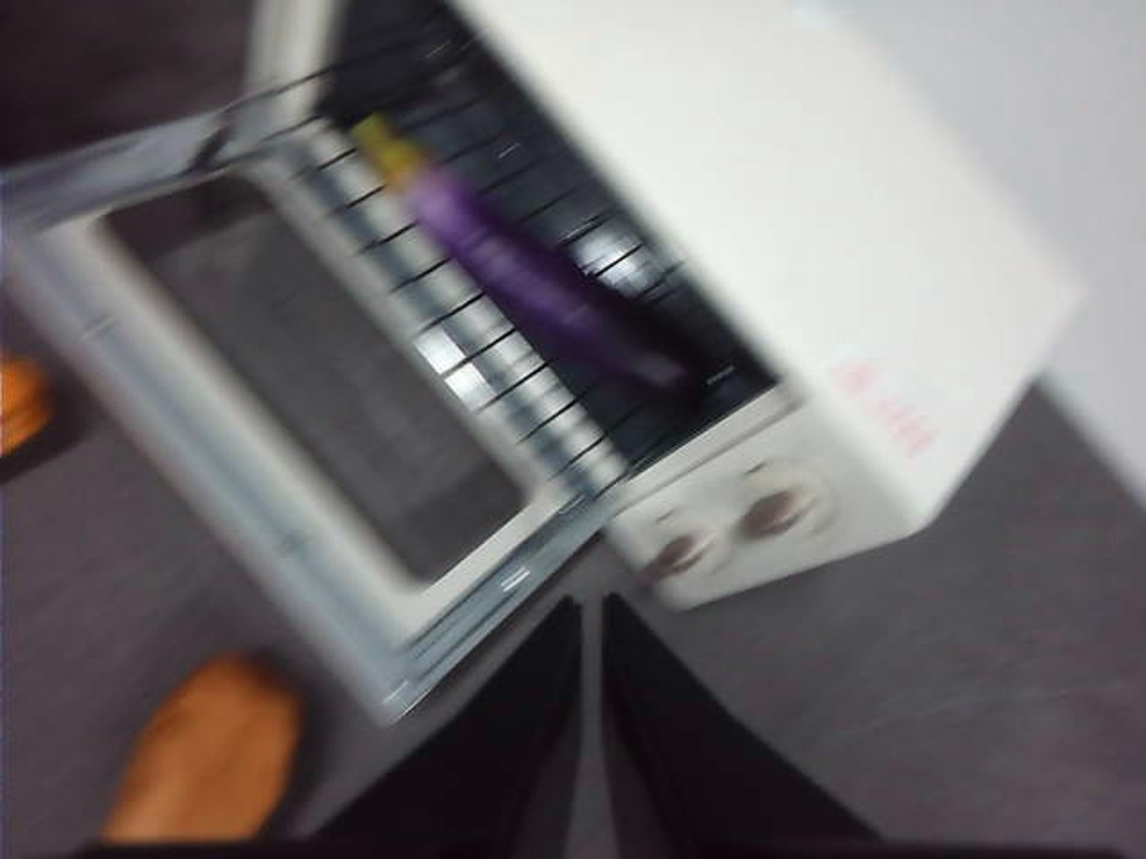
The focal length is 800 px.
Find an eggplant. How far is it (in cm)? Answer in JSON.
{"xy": [563, 308], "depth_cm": 43.0}
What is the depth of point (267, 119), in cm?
45.0
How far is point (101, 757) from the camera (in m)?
0.328
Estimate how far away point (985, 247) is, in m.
0.385
